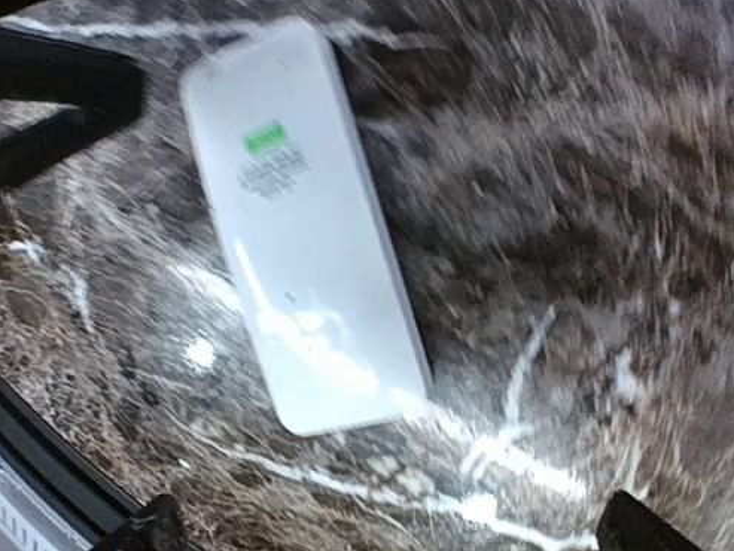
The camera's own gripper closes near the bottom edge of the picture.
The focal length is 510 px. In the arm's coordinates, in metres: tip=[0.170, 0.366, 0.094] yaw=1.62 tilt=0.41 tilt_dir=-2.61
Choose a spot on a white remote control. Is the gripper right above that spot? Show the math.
White remote control: pixel (282, 164)
Where the gripper would land: (439, 397)
Error right in the image ≈ -0.049 m
Error up in the image ≈ 0.081 m
Image right, in the arm's axes = (cos(yaw), sin(yaw)) = (cos(1.62), sin(1.62)) = (-0.049, 0.999)
Image up, in the arm's axes = (-sin(yaw), cos(yaw)) = (-0.999, -0.049)
Move = error right × image right + error up × image up = -0.049 × (-0.049, 0.999) + 0.081 × (-0.999, -0.049) = (-0.079, -0.053) m
Goal = tip + move = (0.170, 0.366) + (-0.079, -0.053) = (0.091, 0.313) m
Length of the move = √((-0.079)² + (-0.053)²) = 0.095 m
Lined up (within 0.02 m)? 0.095 ≥ 0.02, so no
